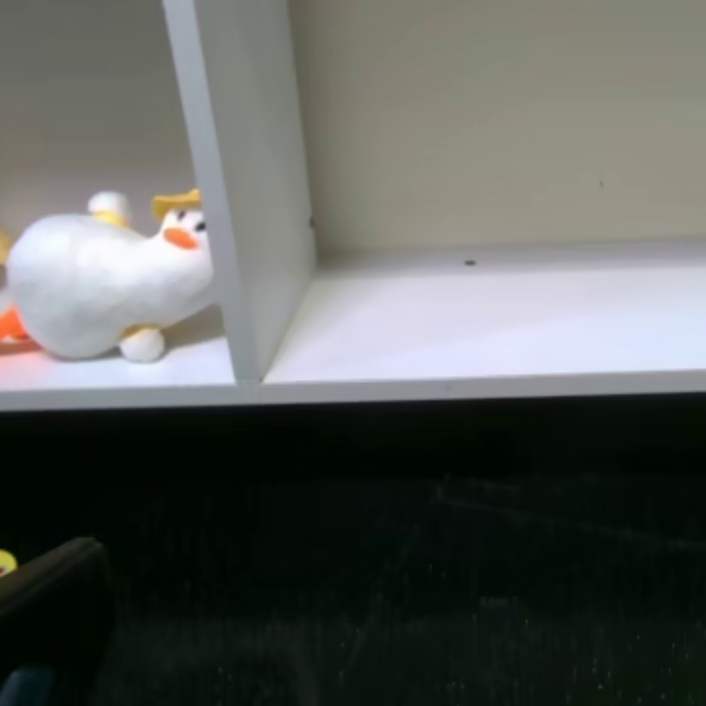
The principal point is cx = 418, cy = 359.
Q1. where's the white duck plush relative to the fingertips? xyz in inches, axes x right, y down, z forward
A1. [-6.2, -2.7, 8.8]

